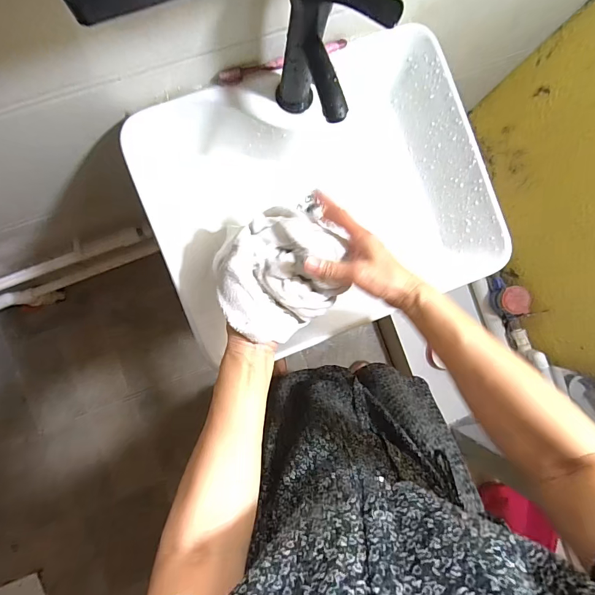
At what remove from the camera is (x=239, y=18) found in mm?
429

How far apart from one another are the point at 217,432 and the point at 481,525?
248 millimetres

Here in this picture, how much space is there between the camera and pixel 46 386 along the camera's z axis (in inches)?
49.77

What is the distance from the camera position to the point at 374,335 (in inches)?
54.83

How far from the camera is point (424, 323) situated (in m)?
0.40

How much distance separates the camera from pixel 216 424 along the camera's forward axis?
1.302 ft

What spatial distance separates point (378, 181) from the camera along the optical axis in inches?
27.37

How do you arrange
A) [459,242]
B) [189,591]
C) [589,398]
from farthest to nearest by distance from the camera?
[589,398]
[459,242]
[189,591]

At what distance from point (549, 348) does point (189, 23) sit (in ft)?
3.91

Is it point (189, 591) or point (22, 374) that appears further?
point (22, 374)

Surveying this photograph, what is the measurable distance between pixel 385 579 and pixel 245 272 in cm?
30.8

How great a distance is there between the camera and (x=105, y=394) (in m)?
1.32

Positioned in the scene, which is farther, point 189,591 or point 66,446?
point 66,446

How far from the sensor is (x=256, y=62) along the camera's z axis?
49.7cm

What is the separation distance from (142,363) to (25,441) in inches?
17.37

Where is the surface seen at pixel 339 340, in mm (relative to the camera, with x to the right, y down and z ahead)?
(154, 158, 1381)

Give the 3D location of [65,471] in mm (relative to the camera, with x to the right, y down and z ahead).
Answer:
(-773, 579, 1256)

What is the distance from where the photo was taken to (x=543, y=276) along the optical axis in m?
1.05

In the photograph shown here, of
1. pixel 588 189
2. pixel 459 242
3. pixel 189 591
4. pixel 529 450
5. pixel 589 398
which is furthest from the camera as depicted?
pixel 589 398

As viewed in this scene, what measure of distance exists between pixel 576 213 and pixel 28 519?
6.142 ft

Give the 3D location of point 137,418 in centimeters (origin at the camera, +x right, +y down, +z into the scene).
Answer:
(-57.1, 43.1, 134.4)

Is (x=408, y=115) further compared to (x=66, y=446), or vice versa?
(x=66, y=446)

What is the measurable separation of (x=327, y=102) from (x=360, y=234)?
14.5cm
